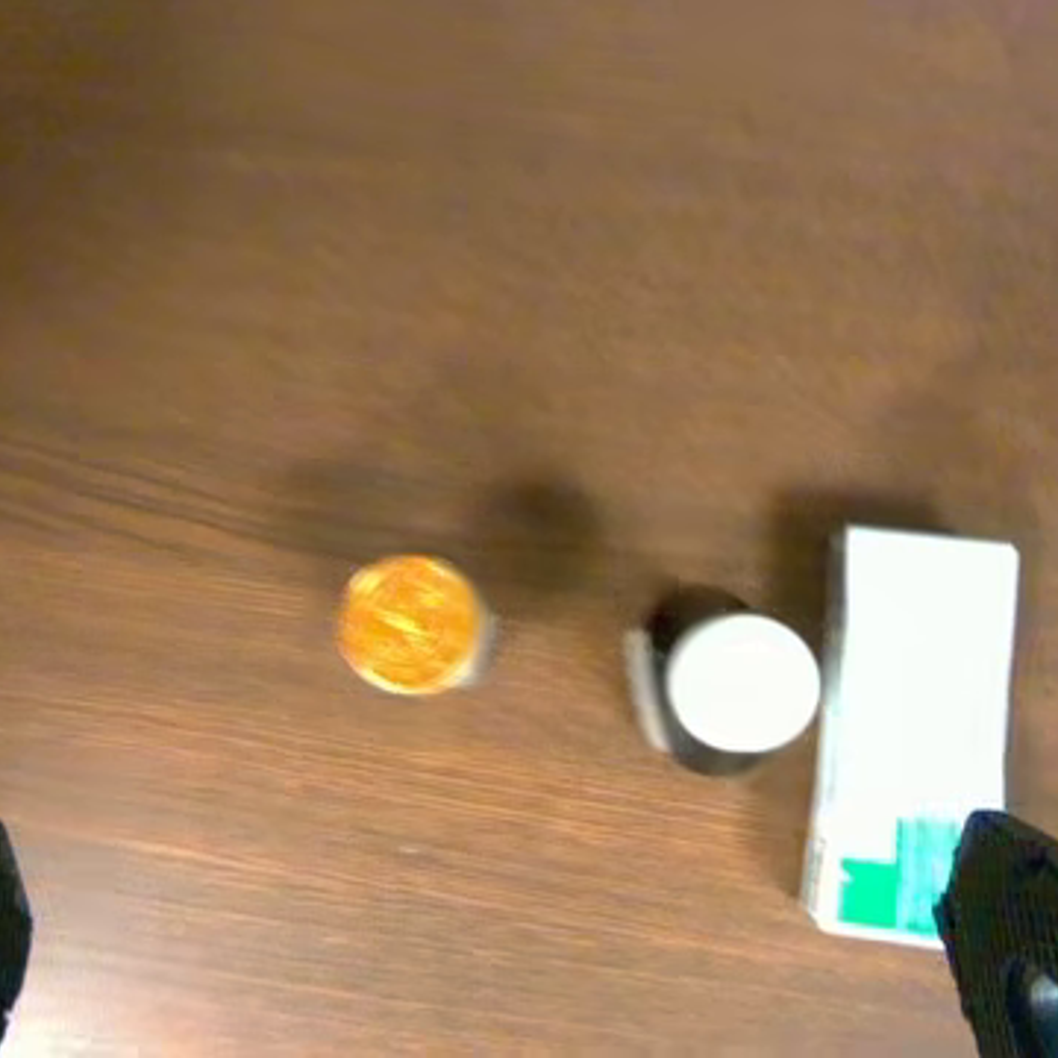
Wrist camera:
Q1. If the camera swivels sideways, in which direction, right or left, does the white cap at (742, 662) get centred before it is lost?
A1. right

Q2. If the white cap at (742, 662) were pushed sideways toward the image's middle, would it go right or left?
A2. left

